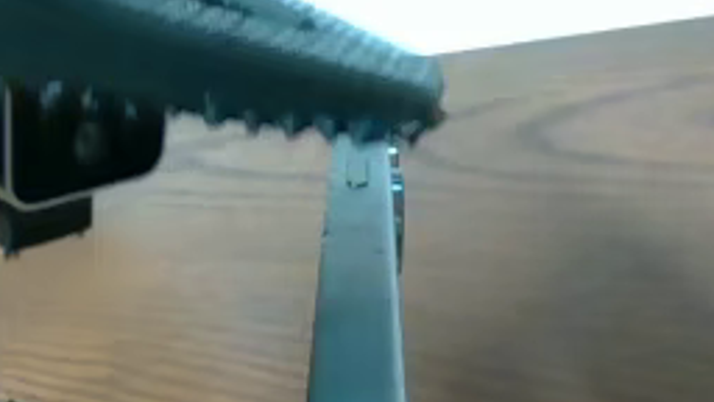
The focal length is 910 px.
Q1. From where the camera sits, does the spot at x=313, y=73 lie nearer than the spot at x=160, y=272?
Options: No | Yes
A1. Yes

Q2. From where this photo was taken, how far away is the spot at x=238, y=101?
Options: 9 cm | 13 cm
A2. 9 cm

Q3. closer to camera: the spot at x=693, y=210 or the spot at x=34, y=20?
Options: the spot at x=34, y=20 | the spot at x=693, y=210
A3. the spot at x=34, y=20

